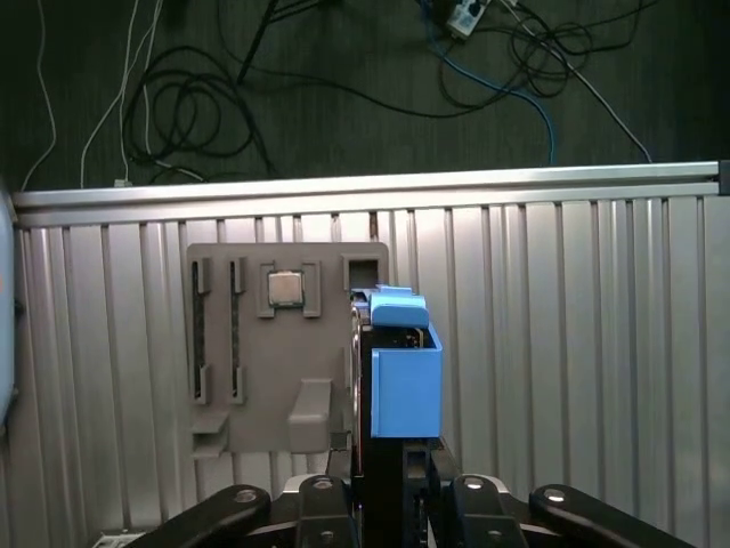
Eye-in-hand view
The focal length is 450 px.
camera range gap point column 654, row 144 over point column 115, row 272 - 867 mm.
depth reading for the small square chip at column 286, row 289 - 456 mm.
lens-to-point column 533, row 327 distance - 489 mm.
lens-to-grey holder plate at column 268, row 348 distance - 470 mm.
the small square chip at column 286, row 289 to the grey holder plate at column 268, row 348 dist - 67 mm.
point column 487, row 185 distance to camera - 483 mm.
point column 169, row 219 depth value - 470 mm.
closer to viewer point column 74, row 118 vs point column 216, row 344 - Point column 216, row 344.
